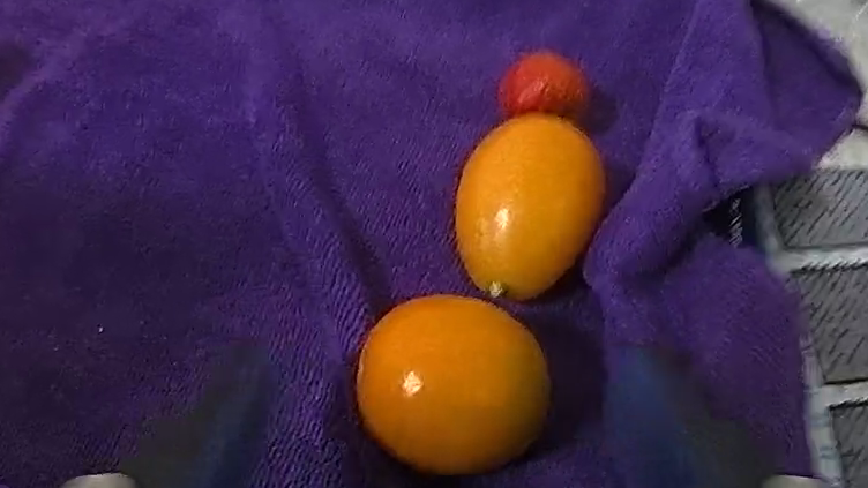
Taking x to grow rightward, would the offset dx = x_centre - x_object for the towel at pixel (202, 194) be positive or negative?
=> positive
To tow the towel at pixel (202, 194) further from the centre of the photo, which side of it should the rope be tied to, left or right?
=> left
